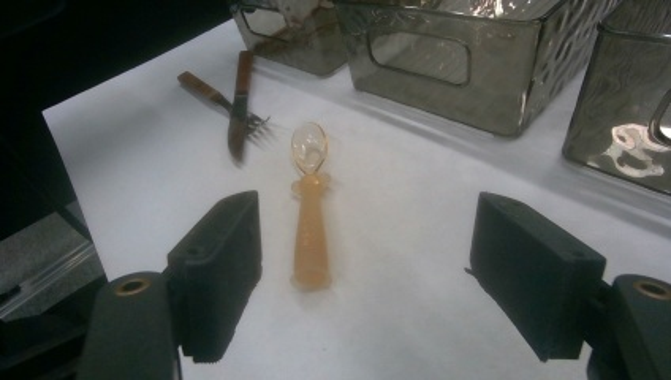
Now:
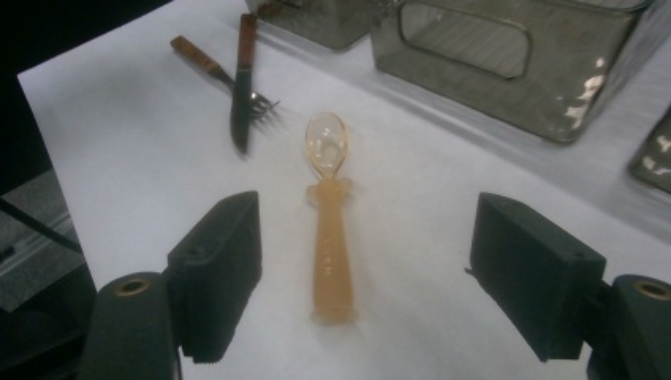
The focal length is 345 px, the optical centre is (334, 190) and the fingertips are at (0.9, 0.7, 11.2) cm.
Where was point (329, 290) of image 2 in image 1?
[307, 257]
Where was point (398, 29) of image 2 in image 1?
[368, 52]
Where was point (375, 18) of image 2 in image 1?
[350, 45]
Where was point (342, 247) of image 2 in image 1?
[320, 227]
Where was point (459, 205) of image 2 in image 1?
[424, 190]
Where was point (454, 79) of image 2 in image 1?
[420, 93]
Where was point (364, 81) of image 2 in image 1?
[344, 99]
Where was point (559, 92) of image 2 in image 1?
[501, 95]
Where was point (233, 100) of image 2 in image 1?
[230, 120]
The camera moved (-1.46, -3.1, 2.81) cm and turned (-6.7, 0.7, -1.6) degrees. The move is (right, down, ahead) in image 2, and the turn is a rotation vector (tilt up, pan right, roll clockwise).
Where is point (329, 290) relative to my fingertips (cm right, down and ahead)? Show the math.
In image 1: (307, 257)
Lens distortion: small
With the camera's turn undone = (307, 257) rotated by (6.7, -0.7, 1.6) degrees = (302, 215)
Shift in y = 215 - 290 = -75 px
Pixels from centre = 215 - 190 = 25 px
Depth = (focal length * move down - pixels from centre * move ahead) / shift = (345 * (-3.1) - 25 * 2.81) / (-75) = (-1069.5 - 70.25) / (-75) = -1139.75 / (-75) = 15.2 cm
Right of the camera = (x - centre x) * depth / focal length = (329 - 334) * 15.2 / 345 = -0.2 cm
Down from the camera = (y - centre y) * depth / focal length = (290 - 190) * 15.2 / 345 = 4.4 cm
From the fingertips = (right, down, depth) - fingertips = (-0.2, 4.4, 15.2) - (0.9, 0.7, 11.2) = (-1.1, 3.7, 4.0) cm
Would the fingertips close on that exact spot? no
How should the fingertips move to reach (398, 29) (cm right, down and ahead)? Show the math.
In image 1: (368, 52)
Lens distortion: small
With the camera's turn undone = (368, 52) rotated by (6.7, -0.7, 1.6) degrees = (370, 4)
Shift in x = 370 - 398 = -28 px
Pixels from centre = 370 - 334 = 36 px
Depth = (focal length * move right - pixels from centre * move ahead) / shift = (345 * (-1.46) - 36 * 2.81) / (-28) = (-503.7 - 101.16) / (-28) = -604.86 / (-28) = 21.6 cm
Right of the camera = (x - centre x) * depth / focal length = (398 - 334) * 21.6 / 345 = 4.0 cm
Down from the camera = (y - centre y) * depth / focal length = (29 - 190) * 21.6 / 345 = -10.1 cm
From the fingertips = (right, down, depth) - fingertips = (4.0, -10.1, 21.6) - (0.9, 0.7, 11.2) = (3.1, -10.8, 10.4) cm
Would the fingertips close on that exact spot? no
